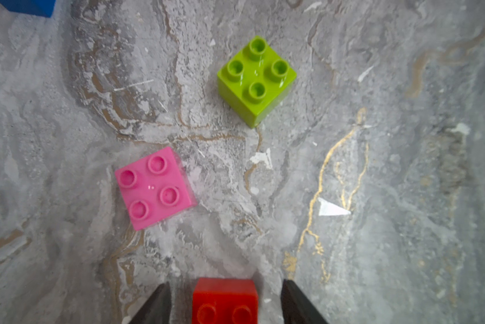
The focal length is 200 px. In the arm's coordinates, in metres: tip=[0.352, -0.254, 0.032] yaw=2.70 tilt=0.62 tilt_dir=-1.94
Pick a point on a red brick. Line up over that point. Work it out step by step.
Red brick: pixel (224, 311)
Going straight down, the gripper lands at: (226, 290)
Offset right in the picture ≈ -0.001 m
Offset up in the picture ≈ -0.007 m
Picture right, in the arm's axes = (cos(yaw), sin(yaw)) = (cos(2.70), sin(2.70)) = (-0.904, 0.427)
Picture up, in the arm's axes = (-sin(yaw), cos(yaw)) = (-0.427, -0.904)
Move = offset right * picture right + offset up * picture up = -0.001 * (-0.904, 0.427) + (-0.007) * (-0.427, -0.904) = (0.004, 0.006) m
Goal = tip + move = (0.352, -0.254) + (0.004, 0.006) = (0.356, -0.248) m
Distance to move = sqrt(0.004^2 + 0.006^2) = 0.007 m
Lined up before moving (within 0.02 m)? 0.007 < 0.02, so yes
